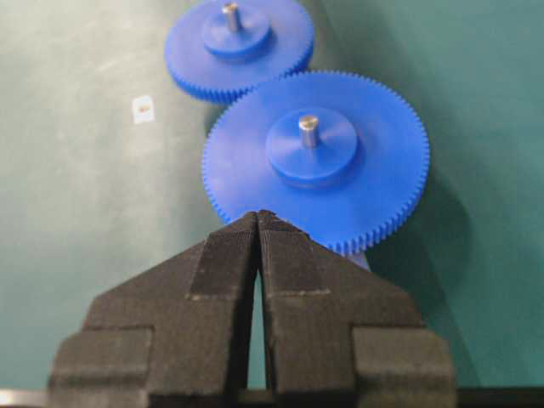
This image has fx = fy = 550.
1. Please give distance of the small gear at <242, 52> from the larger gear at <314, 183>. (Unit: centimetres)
about 13.5cm
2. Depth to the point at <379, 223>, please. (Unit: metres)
about 0.327m
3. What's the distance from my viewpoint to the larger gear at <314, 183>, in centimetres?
about 34.4cm
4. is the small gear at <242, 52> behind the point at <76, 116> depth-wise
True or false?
false
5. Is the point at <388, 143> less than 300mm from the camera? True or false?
false
